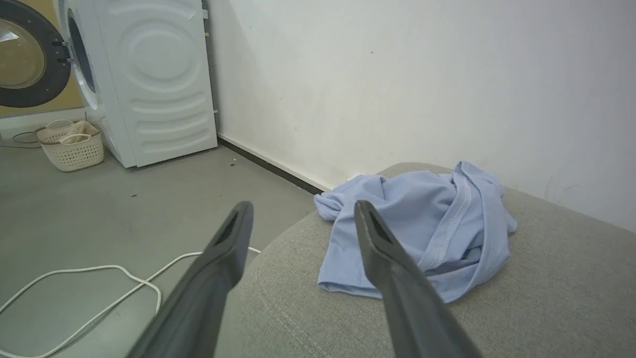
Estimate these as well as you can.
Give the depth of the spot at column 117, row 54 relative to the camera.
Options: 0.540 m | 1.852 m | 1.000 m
1.000 m

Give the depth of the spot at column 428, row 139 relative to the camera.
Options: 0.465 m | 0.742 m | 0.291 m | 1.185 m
0.742 m

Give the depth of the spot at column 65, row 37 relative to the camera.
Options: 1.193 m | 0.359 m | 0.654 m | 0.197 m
1.193 m

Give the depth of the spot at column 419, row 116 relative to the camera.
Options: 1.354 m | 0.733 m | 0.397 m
0.733 m

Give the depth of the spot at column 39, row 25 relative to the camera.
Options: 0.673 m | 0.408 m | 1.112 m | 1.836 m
1.112 m

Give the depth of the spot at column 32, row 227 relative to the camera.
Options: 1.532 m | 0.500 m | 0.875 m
0.875 m

